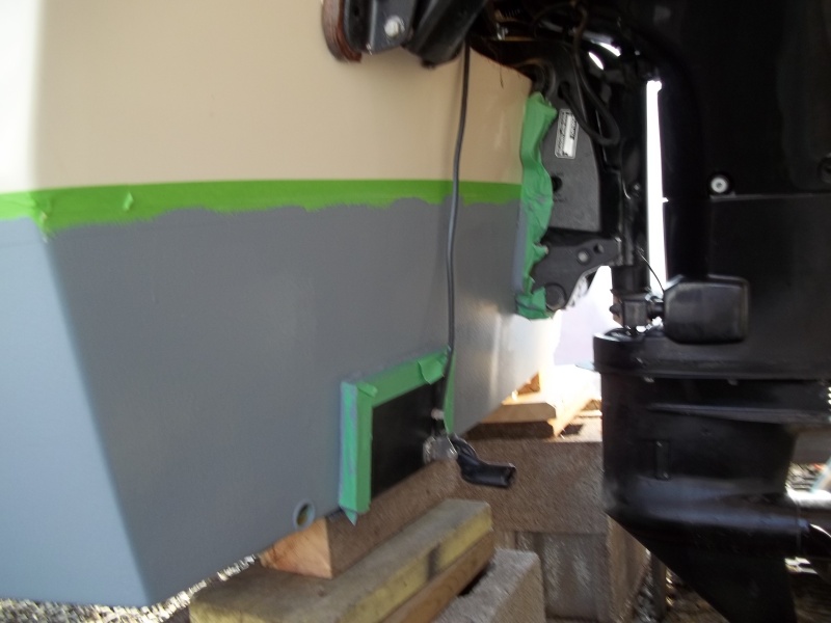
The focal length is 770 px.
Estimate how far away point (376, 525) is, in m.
1.220
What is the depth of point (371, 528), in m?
1.220
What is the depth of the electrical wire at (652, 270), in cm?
137.0
